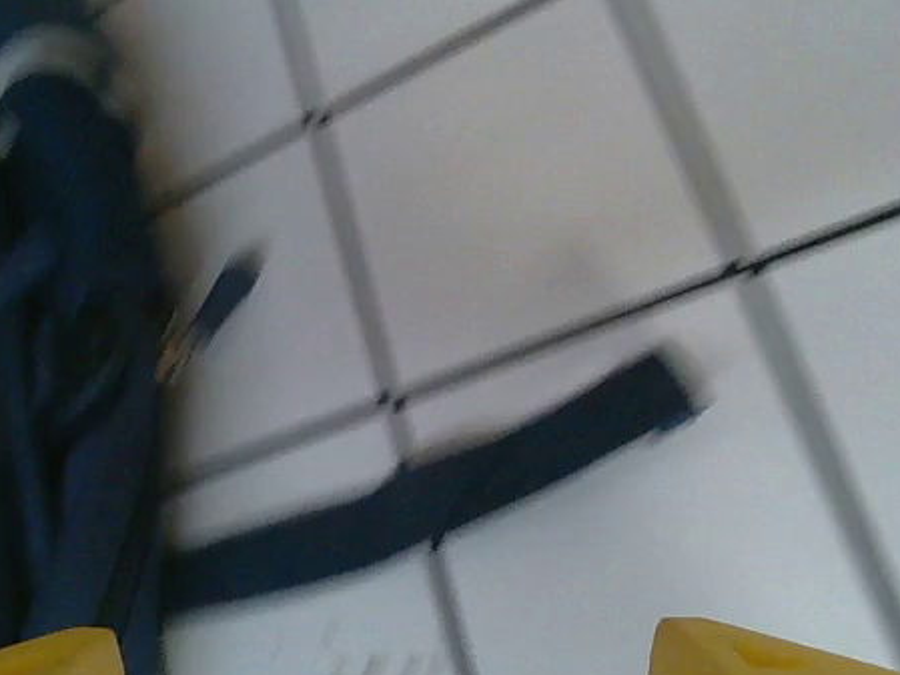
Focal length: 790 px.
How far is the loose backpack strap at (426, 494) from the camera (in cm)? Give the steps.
Physical span ≈ 2.2 cm
Opposite edges: (413, 463), (444, 536)
Span in the image = sqrt((444 - 413)^2 + (536 - 463)^2) = 79 px
Distance from the camera = focal length * physical span / span in the image = 790 * 2.2 / 79 = 22.0 cm
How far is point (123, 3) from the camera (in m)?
0.312
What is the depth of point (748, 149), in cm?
20.0
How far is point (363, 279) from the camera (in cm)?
24.3
